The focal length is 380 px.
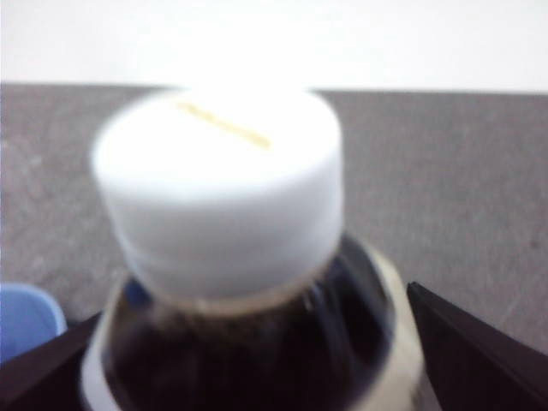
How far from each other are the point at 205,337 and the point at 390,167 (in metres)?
0.342

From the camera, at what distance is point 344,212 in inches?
13.80

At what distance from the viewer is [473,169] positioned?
38.3 cm

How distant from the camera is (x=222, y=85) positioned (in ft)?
1.948

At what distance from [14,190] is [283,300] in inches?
16.81

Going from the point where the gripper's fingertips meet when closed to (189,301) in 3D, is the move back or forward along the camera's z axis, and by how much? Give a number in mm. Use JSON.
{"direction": "back", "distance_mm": 22}

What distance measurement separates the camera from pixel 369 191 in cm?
37.1

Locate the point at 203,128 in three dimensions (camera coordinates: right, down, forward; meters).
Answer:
(-0.034, -0.033, 0.168)

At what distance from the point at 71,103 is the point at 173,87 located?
0.491 feet

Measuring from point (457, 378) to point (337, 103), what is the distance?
467 millimetres

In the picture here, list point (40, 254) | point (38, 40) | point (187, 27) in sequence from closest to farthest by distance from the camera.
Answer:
point (40, 254), point (187, 27), point (38, 40)

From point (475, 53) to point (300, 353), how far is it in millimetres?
507

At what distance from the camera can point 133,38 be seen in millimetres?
577

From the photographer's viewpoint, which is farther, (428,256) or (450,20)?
(450,20)

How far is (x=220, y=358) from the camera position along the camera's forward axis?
8.6 centimetres

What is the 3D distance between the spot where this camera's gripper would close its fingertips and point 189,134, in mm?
84

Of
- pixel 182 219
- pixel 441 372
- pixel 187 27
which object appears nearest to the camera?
pixel 441 372

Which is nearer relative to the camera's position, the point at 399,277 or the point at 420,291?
the point at 420,291

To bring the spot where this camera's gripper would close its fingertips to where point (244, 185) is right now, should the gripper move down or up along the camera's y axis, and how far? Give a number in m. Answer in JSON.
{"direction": "up", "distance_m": 0.036}

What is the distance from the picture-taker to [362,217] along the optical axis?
344 mm

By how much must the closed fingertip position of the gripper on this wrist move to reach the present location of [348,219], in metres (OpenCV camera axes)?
(0.059, -0.016, 0.221)

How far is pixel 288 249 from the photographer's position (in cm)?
12.2

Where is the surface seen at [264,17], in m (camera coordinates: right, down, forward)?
(-0.022, -0.249, 0.518)

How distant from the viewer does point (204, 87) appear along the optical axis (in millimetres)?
602

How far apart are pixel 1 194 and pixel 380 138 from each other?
1.368 feet

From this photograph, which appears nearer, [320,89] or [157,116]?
[157,116]

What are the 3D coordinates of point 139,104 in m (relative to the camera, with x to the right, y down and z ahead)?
(-0.205, -0.145, 0.560)
